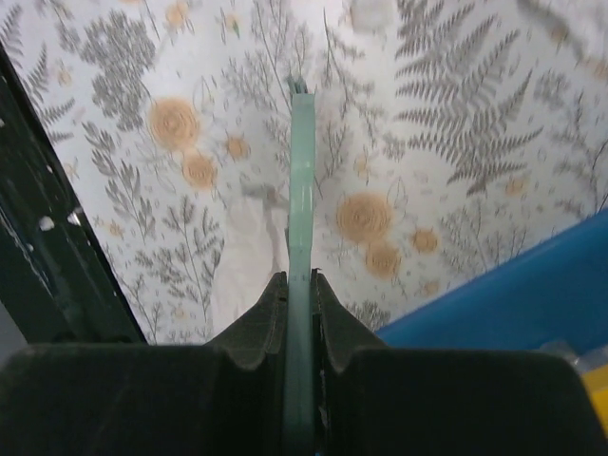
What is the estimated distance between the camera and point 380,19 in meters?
0.264

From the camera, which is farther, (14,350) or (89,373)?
(14,350)

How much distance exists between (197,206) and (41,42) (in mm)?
171

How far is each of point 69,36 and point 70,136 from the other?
0.076m

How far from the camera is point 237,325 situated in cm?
9.1

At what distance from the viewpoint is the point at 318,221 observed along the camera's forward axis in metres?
0.316

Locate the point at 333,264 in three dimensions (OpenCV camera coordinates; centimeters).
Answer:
(2.6, 2.8, 32.7)

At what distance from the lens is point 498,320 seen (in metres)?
0.322

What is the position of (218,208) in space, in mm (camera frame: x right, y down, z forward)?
(-73, -20, 319)

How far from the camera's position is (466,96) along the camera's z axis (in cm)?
27.6

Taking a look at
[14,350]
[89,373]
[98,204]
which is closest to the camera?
[89,373]

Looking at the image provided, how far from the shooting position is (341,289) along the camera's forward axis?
13.16 inches

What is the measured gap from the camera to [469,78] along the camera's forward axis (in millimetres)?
272

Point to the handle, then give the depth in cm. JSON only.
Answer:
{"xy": [301, 190], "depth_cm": 14.7}

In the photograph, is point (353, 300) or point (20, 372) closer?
point (20, 372)

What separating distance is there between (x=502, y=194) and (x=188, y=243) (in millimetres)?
266

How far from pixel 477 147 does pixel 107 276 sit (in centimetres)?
34.3

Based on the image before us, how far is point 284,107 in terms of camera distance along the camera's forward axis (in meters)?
0.288
